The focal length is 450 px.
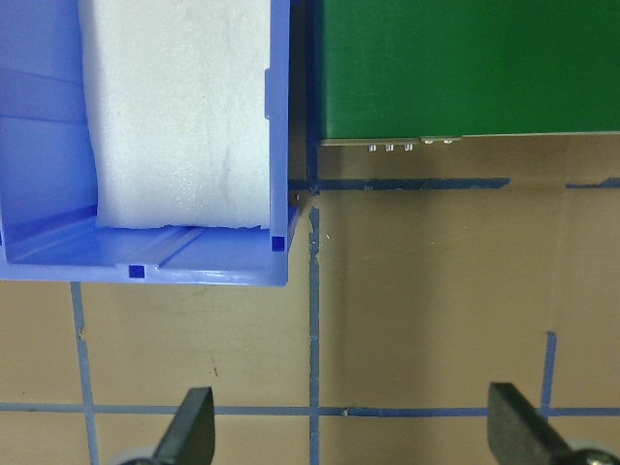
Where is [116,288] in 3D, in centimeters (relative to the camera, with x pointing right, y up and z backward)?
(-19.4, -5.7, -45.2)

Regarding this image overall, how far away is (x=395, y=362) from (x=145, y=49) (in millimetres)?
373

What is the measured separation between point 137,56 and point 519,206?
1.204 ft

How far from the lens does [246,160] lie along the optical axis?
15.33 inches

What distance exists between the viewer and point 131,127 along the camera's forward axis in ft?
1.270

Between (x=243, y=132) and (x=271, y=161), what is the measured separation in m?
0.112

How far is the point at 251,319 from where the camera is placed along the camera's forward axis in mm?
455

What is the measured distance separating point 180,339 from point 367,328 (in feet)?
0.625

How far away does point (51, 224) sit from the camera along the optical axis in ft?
1.154

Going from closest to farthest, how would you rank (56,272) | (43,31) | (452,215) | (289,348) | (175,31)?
(56,272) < (43,31) < (175,31) < (452,215) < (289,348)

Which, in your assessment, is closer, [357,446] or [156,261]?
[156,261]

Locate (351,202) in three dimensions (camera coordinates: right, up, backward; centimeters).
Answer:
(4.0, 2.9, -42.9)

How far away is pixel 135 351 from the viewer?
0.465 m

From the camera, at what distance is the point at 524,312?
447mm

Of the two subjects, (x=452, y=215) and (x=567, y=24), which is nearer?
(x=567, y=24)

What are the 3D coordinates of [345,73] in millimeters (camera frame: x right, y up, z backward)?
(26, 117, -332)

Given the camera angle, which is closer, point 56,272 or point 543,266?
point 56,272

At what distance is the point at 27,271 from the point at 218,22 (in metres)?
0.239

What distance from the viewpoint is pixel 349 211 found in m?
0.430

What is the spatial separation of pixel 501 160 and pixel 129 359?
419 millimetres

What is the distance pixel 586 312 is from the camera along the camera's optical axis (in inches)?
17.52

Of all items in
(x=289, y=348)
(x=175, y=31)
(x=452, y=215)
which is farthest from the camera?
(x=289, y=348)

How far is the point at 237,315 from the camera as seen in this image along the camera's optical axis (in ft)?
1.492
